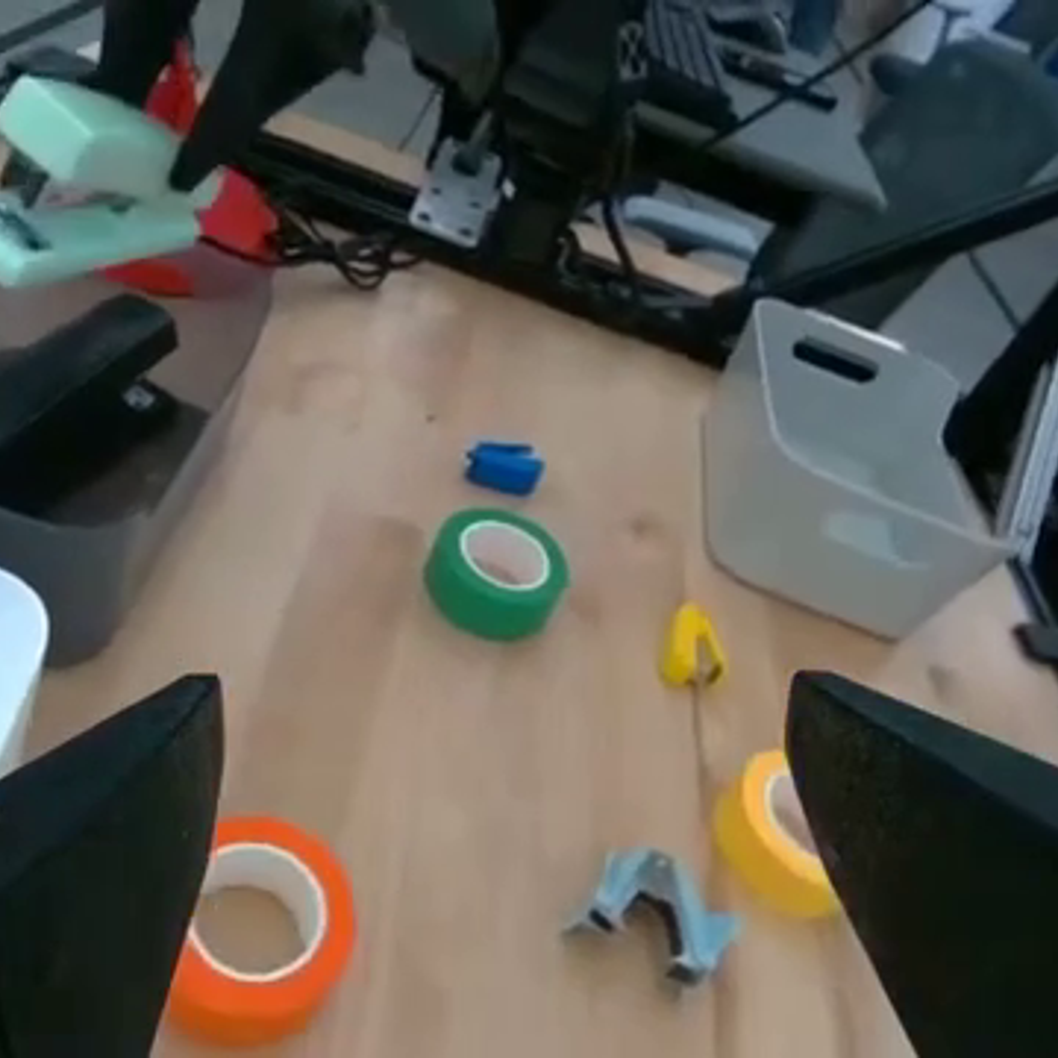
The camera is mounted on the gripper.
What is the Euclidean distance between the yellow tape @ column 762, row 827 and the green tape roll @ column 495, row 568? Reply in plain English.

Between the yellow tape @ column 762, row 827 and the green tape roll @ column 495, row 568, the distance is 154 millimeters.

